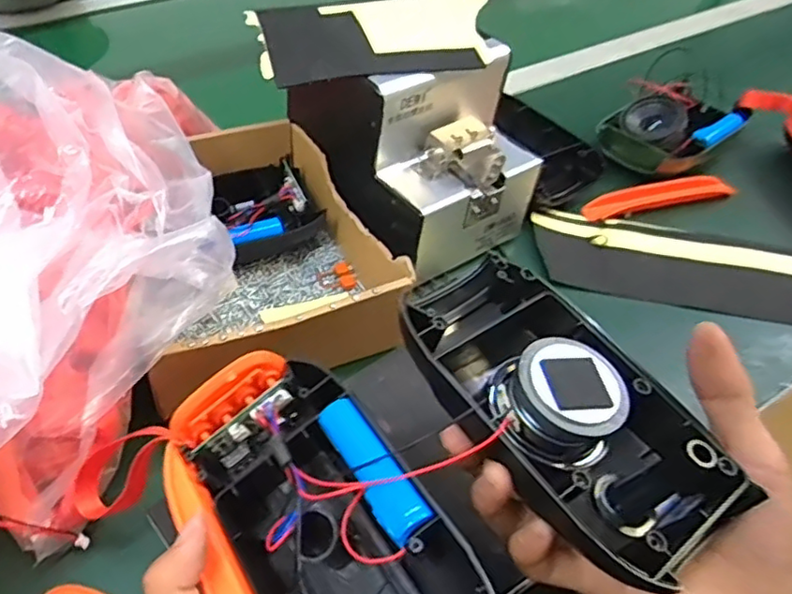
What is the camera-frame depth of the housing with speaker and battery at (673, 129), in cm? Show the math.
Opposite edges: (597, 129), (742, 129)
Actual size across the view ~ 14.1 cm
Size in the image = 742 - 597 = 145 px
Focal length ~ 620 px
Distance from the camera = focal length * actual size / size in the image = 620 * 14.1 / 145 = 60.3 cm
